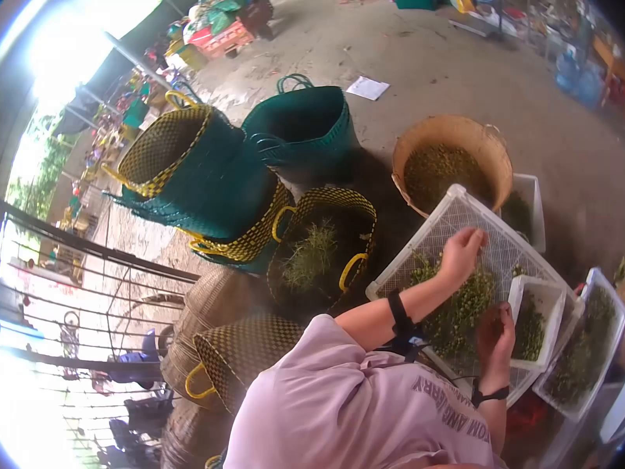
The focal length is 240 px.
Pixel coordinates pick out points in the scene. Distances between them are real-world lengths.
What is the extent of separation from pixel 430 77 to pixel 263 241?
217.1 centimetres

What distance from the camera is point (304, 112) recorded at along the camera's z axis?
129.4 cm

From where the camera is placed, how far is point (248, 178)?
3.482 ft

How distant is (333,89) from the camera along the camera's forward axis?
1.264 meters

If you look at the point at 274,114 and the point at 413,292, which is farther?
the point at 274,114

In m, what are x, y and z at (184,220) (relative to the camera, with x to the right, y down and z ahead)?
(-0.533, -0.061, 0.900)

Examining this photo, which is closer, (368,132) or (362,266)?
(362,266)

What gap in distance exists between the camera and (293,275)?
4.029ft

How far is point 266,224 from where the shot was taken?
112.9cm

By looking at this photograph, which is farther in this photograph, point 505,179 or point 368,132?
point 368,132

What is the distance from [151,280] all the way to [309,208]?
2.817 metres

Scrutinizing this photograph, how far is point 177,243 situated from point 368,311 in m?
2.827

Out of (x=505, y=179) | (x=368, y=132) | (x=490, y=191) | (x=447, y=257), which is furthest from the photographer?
(x=368, y=132)

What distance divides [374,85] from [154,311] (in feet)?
12.207

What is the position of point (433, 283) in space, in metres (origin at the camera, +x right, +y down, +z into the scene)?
(0.198, 0.079, 0.354)

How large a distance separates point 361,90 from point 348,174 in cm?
100.5

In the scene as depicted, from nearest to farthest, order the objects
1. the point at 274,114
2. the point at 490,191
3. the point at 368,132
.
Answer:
the point at 490,191, the point at 274,114, the point at 368,132

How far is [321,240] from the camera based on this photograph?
1190 millimetres

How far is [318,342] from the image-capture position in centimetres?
29.2

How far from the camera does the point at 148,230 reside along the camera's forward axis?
3276mm

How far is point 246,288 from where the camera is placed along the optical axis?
4.581ft

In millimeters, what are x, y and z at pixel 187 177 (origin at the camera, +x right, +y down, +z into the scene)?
(-439, -205, 747)

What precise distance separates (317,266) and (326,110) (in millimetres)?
855
